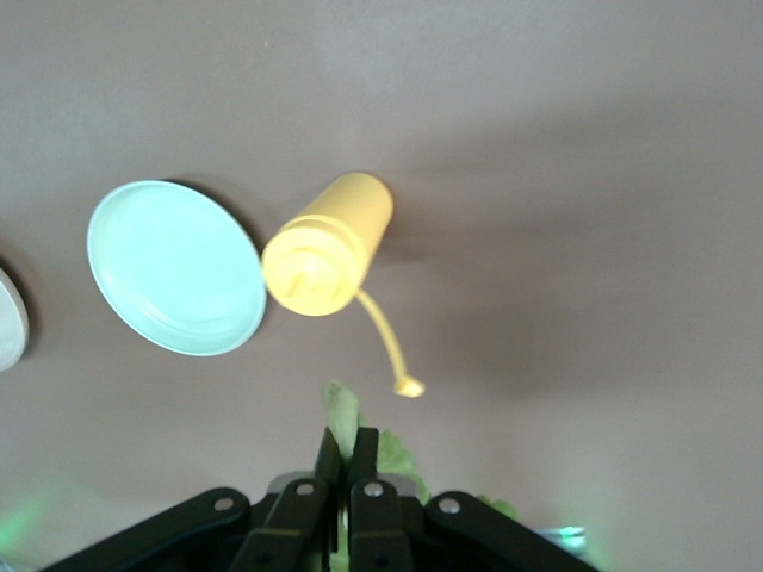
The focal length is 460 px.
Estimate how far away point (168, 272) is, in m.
0.503
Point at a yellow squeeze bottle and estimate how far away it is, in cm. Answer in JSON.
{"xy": [328, 246], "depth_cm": 27.9}
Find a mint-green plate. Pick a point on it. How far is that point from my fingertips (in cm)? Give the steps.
Where the fingertips would meet: at (354, 456), depth ≈ 16.4 cm
Mint-green plate: at (178, 268), depth ≈ 49.8 cm
Ahead = object depth - fingertip depth = 49.8 - 16.4 = 33.4 cm
Right of the fingertips ≈ -21.3 cm
Down from the fingertips ≈ -8.1 cm
Straight-line distance = √(ahead² + right² + down²) = √(33.4² + (-21.3)² + (-8.1)²) = 40.4 cm
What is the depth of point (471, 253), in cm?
43.8
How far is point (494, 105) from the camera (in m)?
0.378
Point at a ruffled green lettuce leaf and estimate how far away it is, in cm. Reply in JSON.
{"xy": [342, 411], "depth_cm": 15.6}
